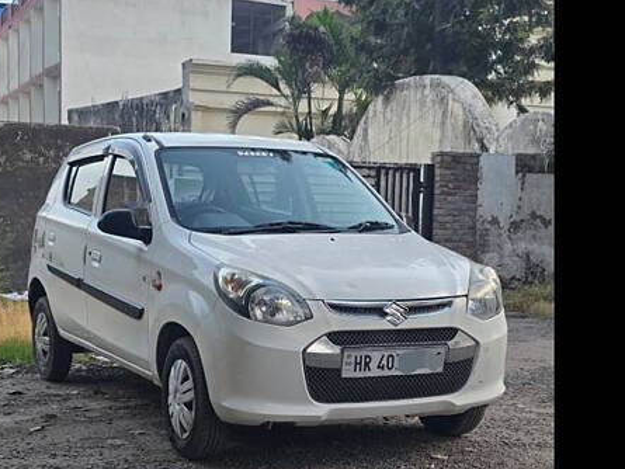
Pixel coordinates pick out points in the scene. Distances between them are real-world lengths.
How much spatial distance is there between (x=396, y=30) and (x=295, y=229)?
1566 cm

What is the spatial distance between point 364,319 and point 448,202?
7.53 metres

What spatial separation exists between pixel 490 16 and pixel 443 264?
49.0 feet

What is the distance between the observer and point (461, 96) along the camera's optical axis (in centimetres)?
1261

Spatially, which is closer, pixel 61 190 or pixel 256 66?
pixel 61 190

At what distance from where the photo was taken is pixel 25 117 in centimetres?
3036

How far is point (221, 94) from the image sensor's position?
18087 millimetres

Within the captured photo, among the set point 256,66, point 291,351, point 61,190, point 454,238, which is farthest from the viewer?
point 256,66

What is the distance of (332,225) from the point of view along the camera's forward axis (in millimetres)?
5325

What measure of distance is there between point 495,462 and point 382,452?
0.57 metres

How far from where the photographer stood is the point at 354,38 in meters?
20.6

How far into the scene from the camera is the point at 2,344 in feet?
27.0

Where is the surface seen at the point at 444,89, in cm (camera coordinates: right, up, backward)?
(173, 191, -1281)

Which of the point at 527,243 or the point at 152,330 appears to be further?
the point at 527,243

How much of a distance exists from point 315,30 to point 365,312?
14.9 m

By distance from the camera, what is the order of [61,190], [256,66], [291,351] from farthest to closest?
[256,66] > [61,190] > [291,351]

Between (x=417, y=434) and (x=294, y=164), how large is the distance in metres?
1.71

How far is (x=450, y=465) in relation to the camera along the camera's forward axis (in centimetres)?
479

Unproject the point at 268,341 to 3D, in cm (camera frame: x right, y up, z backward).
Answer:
(-19, -48, -428)

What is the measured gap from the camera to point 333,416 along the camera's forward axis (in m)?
4.34

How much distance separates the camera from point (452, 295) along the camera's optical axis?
183 inches

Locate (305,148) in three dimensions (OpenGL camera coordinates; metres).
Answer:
(-0.04, 0.53, -5.96)

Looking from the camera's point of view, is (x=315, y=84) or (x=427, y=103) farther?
(x=315, y=84)
